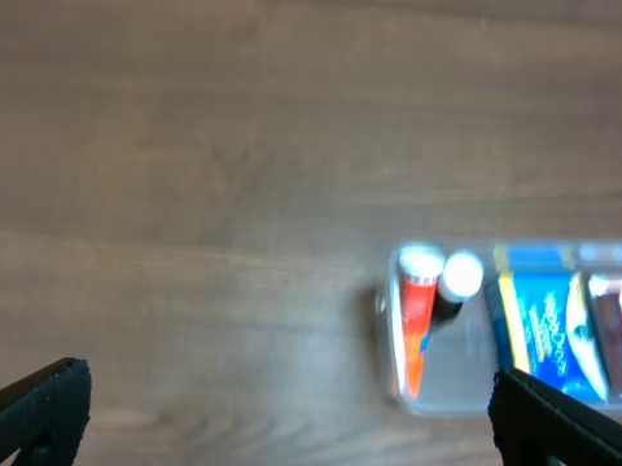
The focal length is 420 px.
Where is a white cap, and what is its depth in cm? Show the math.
Position in the image: (459, 284)
Opposite edges: (452, 302), (471, 252)
Size in the image = sqrt((471 - 452)^2 + (302 - 252)^2) = 53 px
Real size ≈ 4.2 cm
Distance = focal length * real size / size in the image = 420 * 4.2 / 53 = 33.3 cm
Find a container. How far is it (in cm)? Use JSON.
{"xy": [461, 357], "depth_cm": 41.4}
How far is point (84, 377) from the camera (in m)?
0.095
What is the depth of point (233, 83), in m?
0.522
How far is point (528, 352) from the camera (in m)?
0.387
